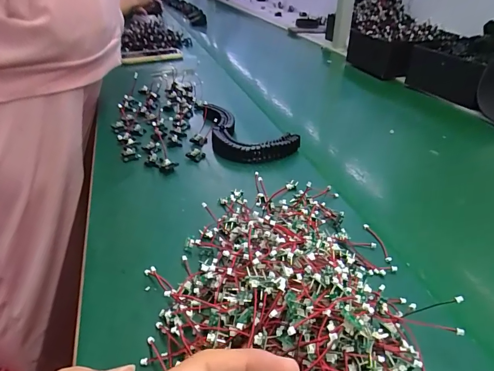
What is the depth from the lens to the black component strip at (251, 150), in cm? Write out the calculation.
Edges: (202, 110), (300, 146)
Physical span across the line of sight ≈ 17.4 cm
Span in the image = √((300 - 202)² + (146 - 110)²) = 104 px
Focal length ≈ 360 px
Depth = focal length · physical span / span in the image = 360 · 17.4 / 104 = 60.2 cm
